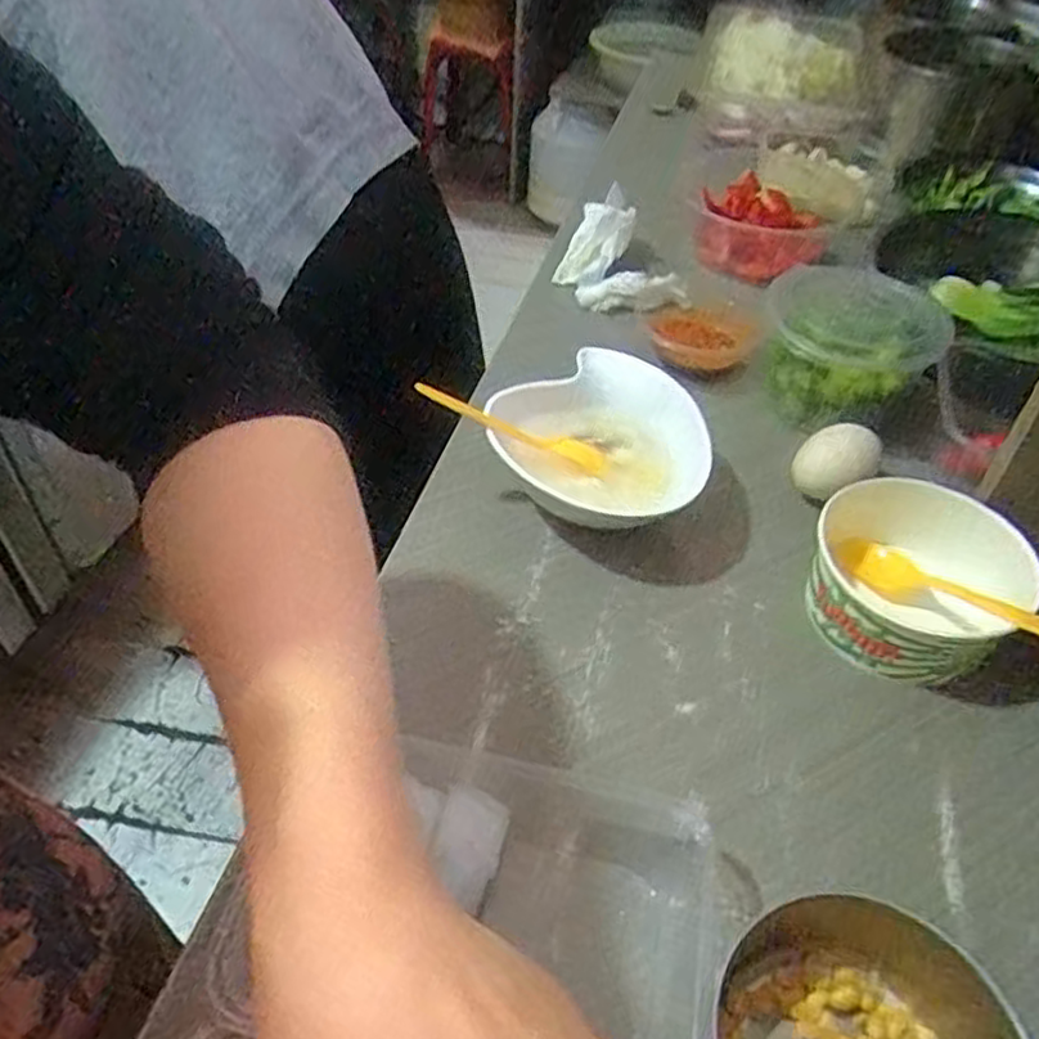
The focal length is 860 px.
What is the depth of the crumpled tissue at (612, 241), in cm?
65.7
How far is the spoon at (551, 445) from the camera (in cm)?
46.7
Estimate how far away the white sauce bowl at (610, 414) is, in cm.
49.3
